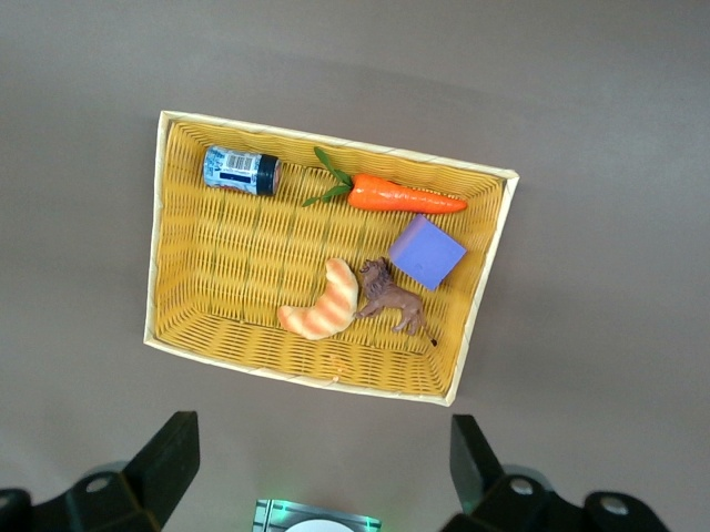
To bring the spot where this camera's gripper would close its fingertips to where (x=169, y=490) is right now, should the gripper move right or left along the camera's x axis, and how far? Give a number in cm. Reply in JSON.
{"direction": "left", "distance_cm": 4.5}

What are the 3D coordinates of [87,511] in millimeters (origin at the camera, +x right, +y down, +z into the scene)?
(-61, 55, 95)

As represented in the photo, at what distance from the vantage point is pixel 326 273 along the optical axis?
55.5cm

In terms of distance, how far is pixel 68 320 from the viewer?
58.3cm

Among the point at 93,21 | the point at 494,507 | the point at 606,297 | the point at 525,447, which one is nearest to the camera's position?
the point at 494,507

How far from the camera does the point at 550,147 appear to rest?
0.514 m

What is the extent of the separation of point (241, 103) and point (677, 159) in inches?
20.84

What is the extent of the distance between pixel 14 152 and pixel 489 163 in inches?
23.10

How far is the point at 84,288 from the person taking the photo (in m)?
0.572

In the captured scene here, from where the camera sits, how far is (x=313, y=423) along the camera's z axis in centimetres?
61.5

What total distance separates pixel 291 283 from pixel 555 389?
391 mm

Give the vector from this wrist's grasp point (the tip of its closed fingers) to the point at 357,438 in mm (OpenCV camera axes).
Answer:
(11, 187, 455)

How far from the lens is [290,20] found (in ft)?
1.595

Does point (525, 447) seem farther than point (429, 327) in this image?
Yes

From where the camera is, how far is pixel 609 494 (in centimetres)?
9.9

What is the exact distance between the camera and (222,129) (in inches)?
18.14

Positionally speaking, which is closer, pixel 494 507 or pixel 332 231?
pixel 494 507

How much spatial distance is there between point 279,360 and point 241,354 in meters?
0.048

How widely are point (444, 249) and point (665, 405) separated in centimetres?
40.7

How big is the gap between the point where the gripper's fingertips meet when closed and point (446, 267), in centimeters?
34.9

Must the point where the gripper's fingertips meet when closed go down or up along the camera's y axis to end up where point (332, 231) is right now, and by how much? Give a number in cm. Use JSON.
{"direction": "up", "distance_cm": 10.6}

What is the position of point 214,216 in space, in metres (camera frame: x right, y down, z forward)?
(-0.180, -0.064, 0.540)

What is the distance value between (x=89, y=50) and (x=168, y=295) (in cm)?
30.2

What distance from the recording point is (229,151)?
483mm

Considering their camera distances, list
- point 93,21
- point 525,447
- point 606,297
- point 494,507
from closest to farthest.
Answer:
point 494,507
point 93,21
point 606,297
point 525,447

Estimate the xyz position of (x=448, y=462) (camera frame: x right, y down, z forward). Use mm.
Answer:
(133, 286, 626)

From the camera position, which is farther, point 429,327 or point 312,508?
point 312,508
